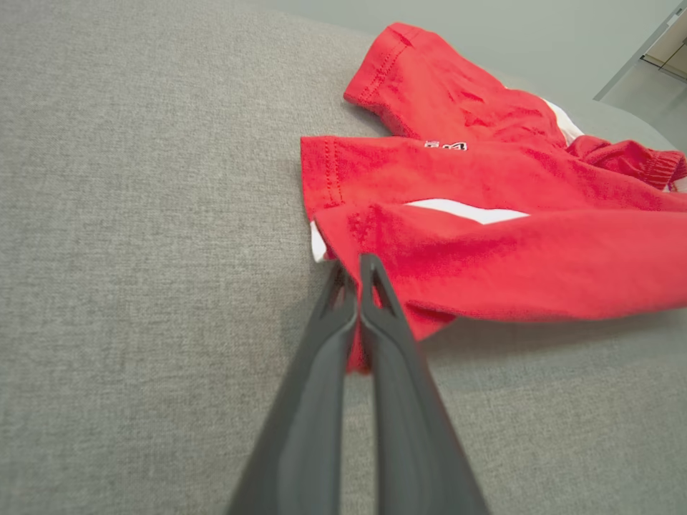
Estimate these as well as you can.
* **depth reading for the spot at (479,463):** 14.7 centimetres
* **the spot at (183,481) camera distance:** 11.1 centimetres
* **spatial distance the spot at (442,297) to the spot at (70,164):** 16.1 centimetres
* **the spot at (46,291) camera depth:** 11.8 centimetres
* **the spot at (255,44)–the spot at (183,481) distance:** 26.0 centimetres
